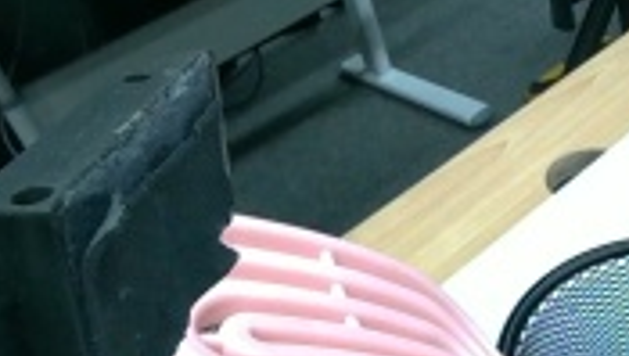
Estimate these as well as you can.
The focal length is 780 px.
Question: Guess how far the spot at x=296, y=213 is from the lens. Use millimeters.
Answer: About 1622 millimeters from the camera.

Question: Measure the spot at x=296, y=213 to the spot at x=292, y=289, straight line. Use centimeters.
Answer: That's roughly 145.7 centimeters.

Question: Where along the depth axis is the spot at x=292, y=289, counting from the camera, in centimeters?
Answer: I'd estimate 16.6 centimeters.

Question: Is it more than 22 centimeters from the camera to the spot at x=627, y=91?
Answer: yes

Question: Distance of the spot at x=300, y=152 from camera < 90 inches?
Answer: yes

